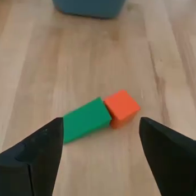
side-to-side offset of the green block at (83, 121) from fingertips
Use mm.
left: 10 mm
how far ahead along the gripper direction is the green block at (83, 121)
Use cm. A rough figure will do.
8 cm
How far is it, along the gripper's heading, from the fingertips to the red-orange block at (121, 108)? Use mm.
85 mm
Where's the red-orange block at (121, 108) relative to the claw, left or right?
right
